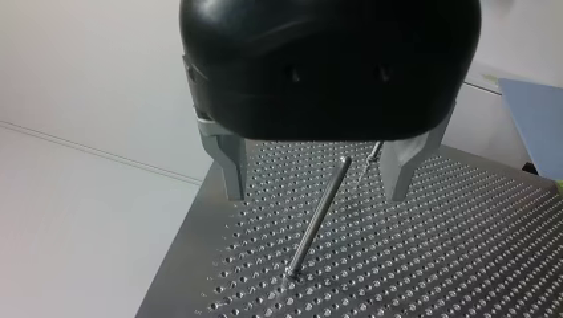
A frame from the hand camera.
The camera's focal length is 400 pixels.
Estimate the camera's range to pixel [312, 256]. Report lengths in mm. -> About 472 mm
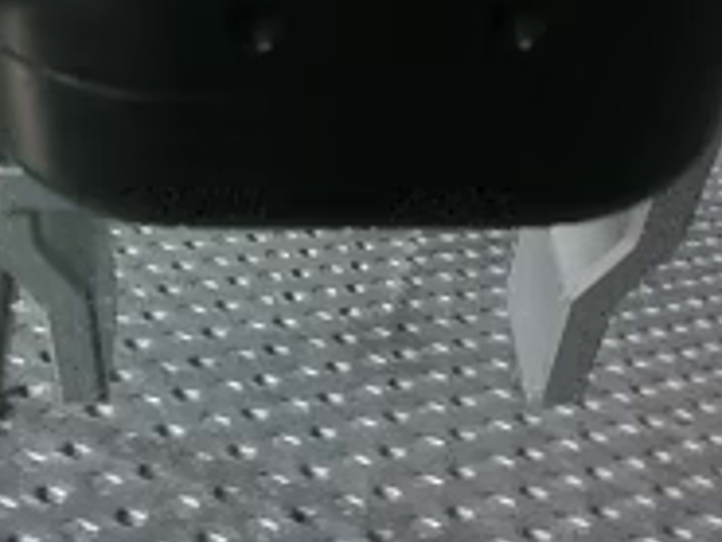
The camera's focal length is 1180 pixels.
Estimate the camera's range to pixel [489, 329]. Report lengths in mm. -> About 420 mm
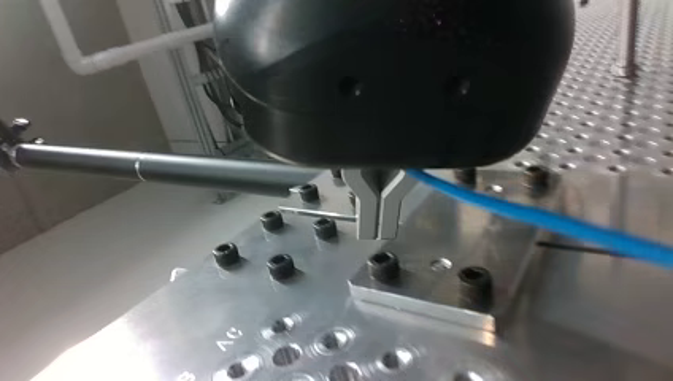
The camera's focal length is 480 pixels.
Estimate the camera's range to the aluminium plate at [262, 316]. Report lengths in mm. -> About 159 mm
